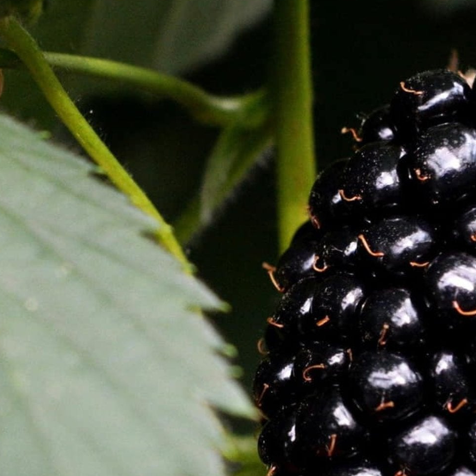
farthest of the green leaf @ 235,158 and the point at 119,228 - the green leaf @ 235,158
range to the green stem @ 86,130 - 8.0 cm
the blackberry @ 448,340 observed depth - 7.6 cm
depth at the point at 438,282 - 7.5 cm
